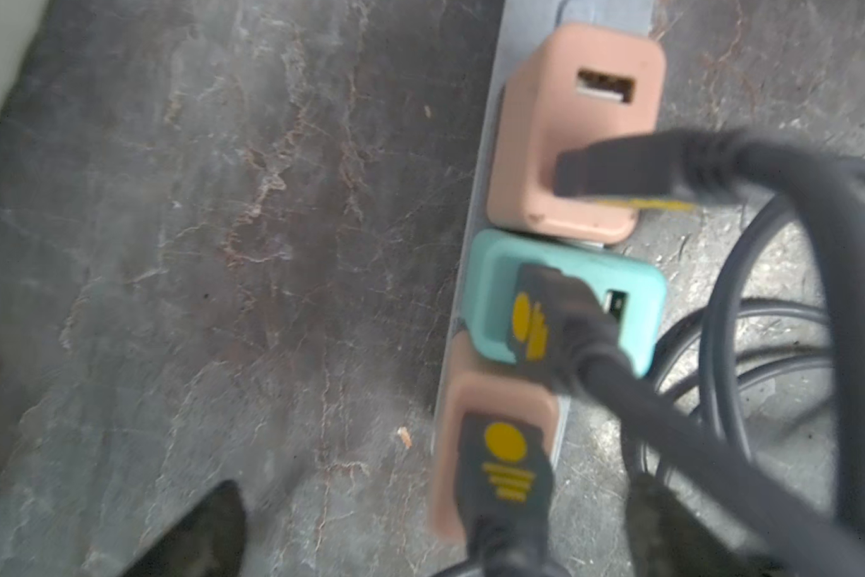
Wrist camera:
Input: alignment move for the teal charger (millimetres)? Number only. Positive means right and down.
Output: (42, -44)
Input: Give me the range from the camera to the teal charger. (in millimetres) Number only.
Output: 91
